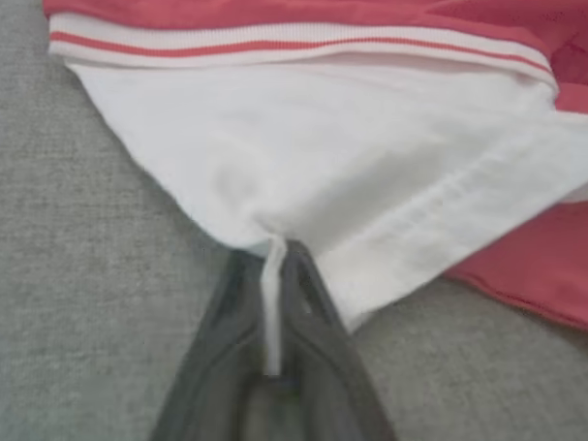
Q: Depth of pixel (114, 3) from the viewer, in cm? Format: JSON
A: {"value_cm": 14}
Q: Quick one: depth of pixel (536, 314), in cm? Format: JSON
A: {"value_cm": 11}
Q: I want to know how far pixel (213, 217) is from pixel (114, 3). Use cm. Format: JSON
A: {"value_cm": 9}
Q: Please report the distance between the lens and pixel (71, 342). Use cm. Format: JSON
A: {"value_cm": 8}
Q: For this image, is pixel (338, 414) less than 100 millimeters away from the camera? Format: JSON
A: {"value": true}
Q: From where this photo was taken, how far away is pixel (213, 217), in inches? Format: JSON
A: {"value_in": 4}
